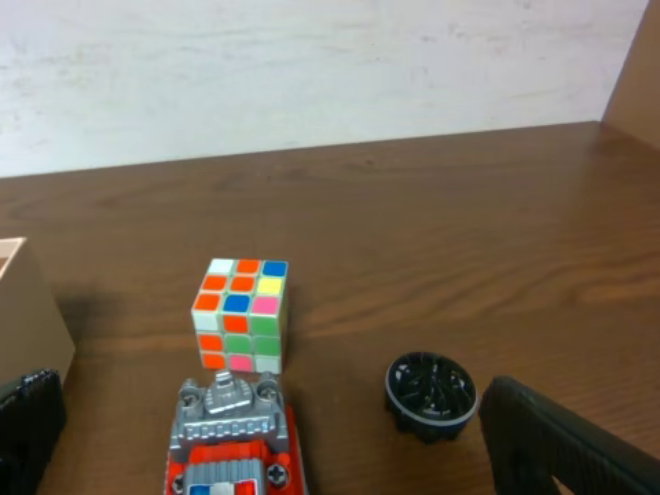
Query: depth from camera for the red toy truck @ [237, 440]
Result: 19.8 cm.
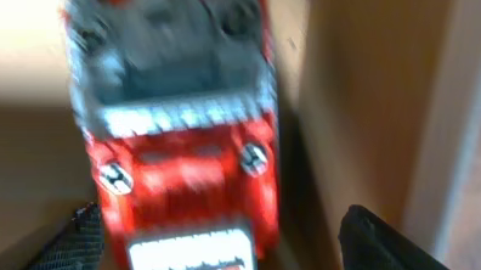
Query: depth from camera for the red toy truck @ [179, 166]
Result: 11.2 cm.
